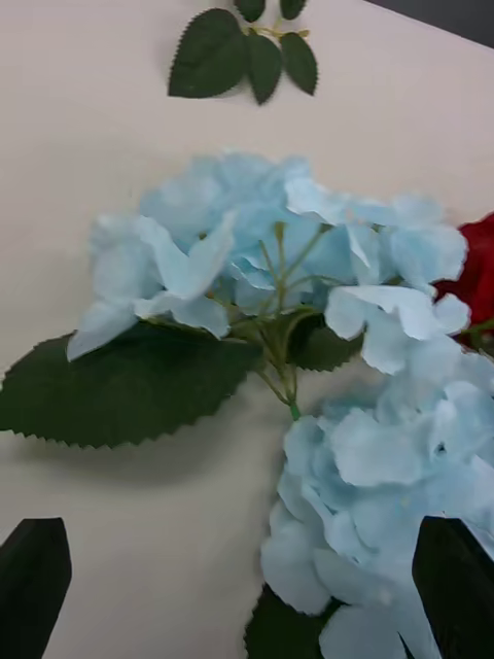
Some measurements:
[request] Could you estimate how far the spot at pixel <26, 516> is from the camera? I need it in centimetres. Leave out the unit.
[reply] 16.0
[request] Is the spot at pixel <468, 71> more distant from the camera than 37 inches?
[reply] no
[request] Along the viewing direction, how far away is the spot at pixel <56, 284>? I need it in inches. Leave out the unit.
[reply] 7.4
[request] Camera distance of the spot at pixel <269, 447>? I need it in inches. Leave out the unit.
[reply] 8.4
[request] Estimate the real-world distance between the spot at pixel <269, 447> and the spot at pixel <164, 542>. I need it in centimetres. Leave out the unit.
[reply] 6.8
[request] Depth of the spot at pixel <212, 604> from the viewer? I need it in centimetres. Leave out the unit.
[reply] 18.2
